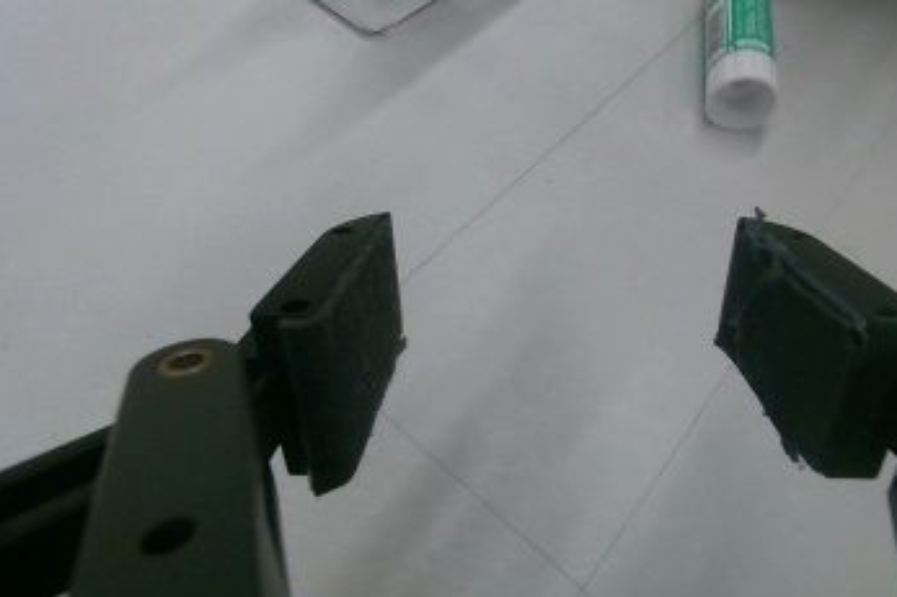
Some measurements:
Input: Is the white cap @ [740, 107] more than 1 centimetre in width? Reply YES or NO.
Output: YES
